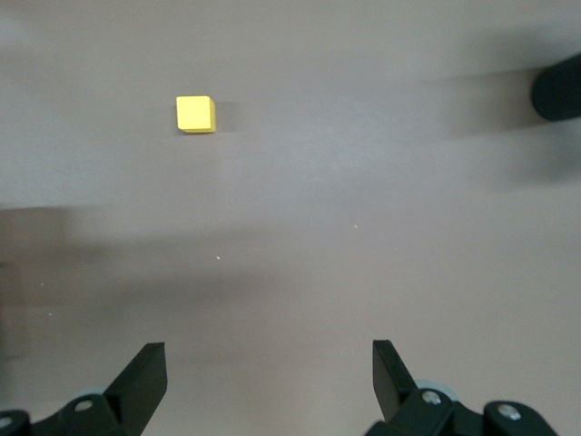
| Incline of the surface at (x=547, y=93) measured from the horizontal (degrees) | 84° |
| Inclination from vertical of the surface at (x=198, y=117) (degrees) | 87° |
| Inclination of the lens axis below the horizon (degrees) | 84° |
